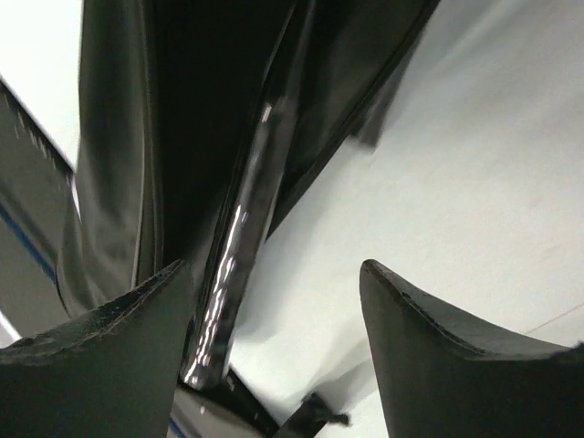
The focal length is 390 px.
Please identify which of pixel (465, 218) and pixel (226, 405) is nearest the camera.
Pixel (465, 218)
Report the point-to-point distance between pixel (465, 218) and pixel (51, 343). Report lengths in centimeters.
~18.2 centimetres
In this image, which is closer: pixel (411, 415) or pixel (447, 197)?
Pixel (411, 415)
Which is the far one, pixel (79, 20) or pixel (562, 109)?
Pixel (79, 20)
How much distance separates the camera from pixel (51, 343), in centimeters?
~7.2 centimetres
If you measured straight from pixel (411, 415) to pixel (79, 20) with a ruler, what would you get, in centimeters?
~25.2 centimetres
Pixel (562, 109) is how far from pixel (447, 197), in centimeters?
~6.0 centimetres
